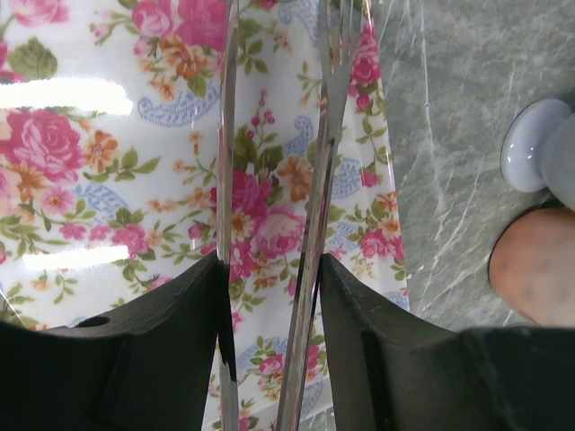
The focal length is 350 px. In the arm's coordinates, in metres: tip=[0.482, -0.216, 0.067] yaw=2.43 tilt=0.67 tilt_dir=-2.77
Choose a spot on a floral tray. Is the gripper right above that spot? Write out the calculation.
Floral tray: at (110, 89)
Spot straight below the gripper: (246, 227)
Gap right in the image ~ -0.058 m
Gap up in the image ~ 0.069 m
Image right, in the arm's axes = (cos(yaw), sin(yaw)) = (cos(2.43), sin(2.43)) = (-0.757, 0.653)
Image up, in the arm's axes = (-sin(yaw), cos(yaw)) = (-0.653, -0.757)
Move = gap right * image right + gap up * image up = -0.058 * (-0.757, 0.653) + 0.069 * (-0.653, -0.757) = (-0.001, -0.090) m
Goal = tip + move = (0.482, -0.216) + (-0.001, -0.090) = (0.481, -0.306) m
Distance to move = sqrt((-0.001)**2 + (-0.090)**2) = 0.090 m
Lined up (within 0.02 m)? 0.090 >= 0.02, so no
